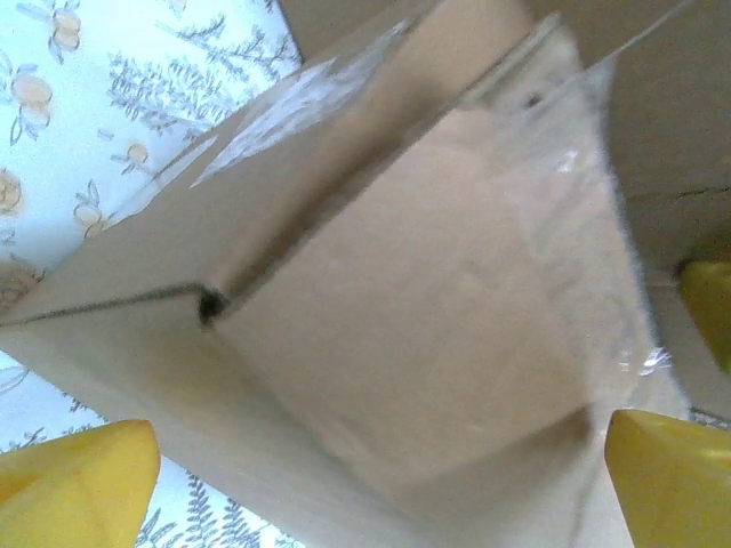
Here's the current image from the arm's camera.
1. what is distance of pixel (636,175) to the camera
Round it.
About 6 inches.
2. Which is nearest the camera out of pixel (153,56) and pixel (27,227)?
Pixel (27,227).
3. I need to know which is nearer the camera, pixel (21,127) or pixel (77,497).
Pixel (77,497).
